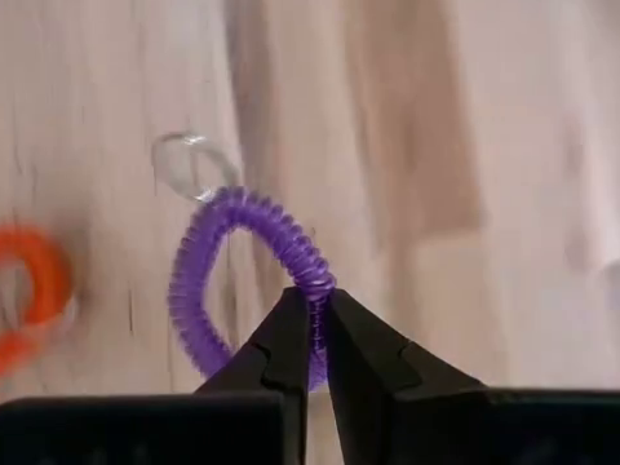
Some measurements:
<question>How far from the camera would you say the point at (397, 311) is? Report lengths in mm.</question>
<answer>159 millimeters, roughly.</answer>
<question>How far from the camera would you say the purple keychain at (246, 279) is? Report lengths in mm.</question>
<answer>149 millimeters, roughly.</answer>
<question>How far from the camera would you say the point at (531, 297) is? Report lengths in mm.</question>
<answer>164 millimeters, roughly.</answer>
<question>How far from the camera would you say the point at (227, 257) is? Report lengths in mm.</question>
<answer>149 millimeters, roughly.</answer>
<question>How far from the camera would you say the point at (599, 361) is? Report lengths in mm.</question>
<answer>167 millimeters, roughly.</answer>
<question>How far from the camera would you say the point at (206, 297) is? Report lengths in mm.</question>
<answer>146 millimeters, roughly.</answer>
